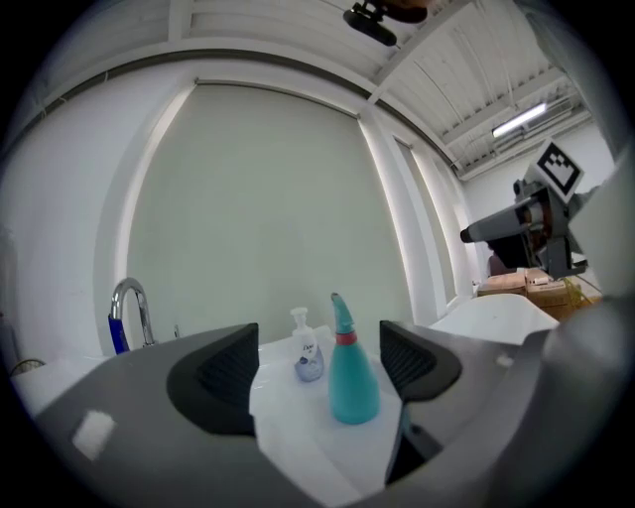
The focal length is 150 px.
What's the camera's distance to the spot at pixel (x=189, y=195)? 19.1 in from the camera.
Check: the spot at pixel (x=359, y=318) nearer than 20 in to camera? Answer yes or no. no
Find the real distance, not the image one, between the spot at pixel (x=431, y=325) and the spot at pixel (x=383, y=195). I'd say 37.4 in.
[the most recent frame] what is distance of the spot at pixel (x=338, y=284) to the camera I'd say 27.7 in.
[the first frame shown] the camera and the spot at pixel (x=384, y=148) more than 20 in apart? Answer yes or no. yes
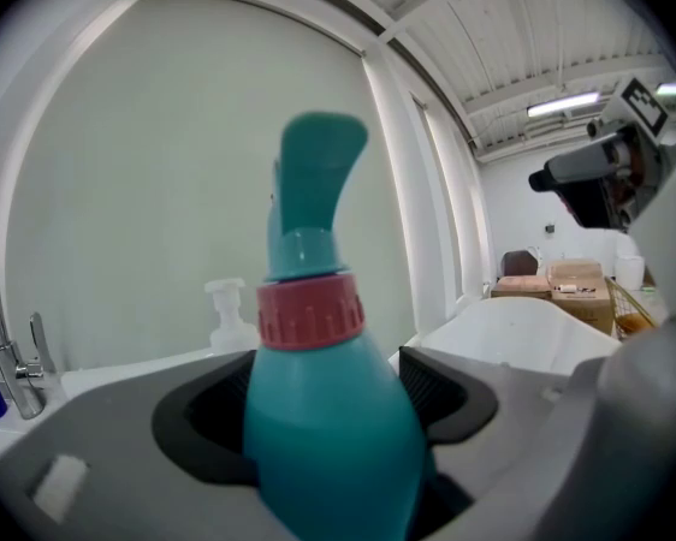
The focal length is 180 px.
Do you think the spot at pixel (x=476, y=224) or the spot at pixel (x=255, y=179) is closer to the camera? The nearer one is the spot at pixel (x=255, y=179).
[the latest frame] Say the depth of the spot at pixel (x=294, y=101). About 20.6 in from the camera.
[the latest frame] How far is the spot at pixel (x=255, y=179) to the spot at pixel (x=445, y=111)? About 98.8 in apart.
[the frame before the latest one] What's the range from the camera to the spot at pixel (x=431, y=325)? 28.7 in, roughly.
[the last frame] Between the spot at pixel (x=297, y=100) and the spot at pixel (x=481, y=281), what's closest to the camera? The spot at pixel (x=297, y=100) is nearer.
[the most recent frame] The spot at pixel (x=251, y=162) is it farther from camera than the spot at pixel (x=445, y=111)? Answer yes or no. no
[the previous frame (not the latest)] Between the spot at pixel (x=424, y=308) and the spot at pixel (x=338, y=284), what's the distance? About 25.8 in.
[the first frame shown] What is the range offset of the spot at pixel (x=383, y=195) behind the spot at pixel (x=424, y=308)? By about 7.9 in.
